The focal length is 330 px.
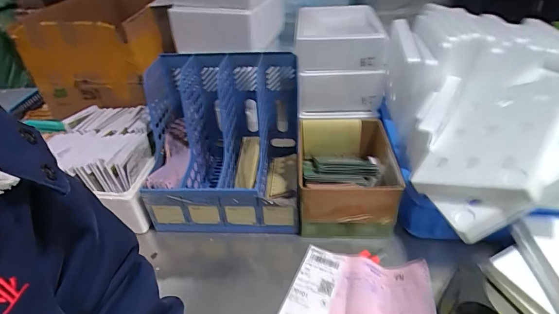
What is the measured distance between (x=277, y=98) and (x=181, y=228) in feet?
1.230

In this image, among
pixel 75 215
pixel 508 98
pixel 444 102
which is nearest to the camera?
pixel 75 215

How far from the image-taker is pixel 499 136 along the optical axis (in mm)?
559

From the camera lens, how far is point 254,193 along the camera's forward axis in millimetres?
642

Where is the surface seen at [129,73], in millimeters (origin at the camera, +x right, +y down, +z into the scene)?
(-371, -206, 804)

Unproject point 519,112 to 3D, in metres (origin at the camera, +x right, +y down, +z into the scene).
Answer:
(0.422, -0.078, 0.572)

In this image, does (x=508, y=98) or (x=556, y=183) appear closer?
(x=556, y=183)

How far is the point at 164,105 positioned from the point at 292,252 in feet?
1.468

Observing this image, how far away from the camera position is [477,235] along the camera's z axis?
0.510 m

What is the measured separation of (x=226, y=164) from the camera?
29.82 inches

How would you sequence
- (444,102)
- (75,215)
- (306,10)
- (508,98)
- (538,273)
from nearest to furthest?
(75,215), (538,273), (508,98), (444,102), (306,10)

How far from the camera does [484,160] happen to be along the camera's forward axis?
1.780ft

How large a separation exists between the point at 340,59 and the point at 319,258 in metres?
0.530

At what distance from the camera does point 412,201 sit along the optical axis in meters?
0.638

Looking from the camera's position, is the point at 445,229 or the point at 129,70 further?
the point at 129,70

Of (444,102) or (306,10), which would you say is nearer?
(444,102)

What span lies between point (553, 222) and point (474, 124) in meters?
0.228

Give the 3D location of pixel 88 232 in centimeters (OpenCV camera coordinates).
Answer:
(-14.7, 5.8, 25.0)

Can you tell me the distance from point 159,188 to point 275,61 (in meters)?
0.382

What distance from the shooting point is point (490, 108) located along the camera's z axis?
24.93 inches

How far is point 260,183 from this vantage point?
0.768m

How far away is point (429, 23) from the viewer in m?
0.931

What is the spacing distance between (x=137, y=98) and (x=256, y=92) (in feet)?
1.018
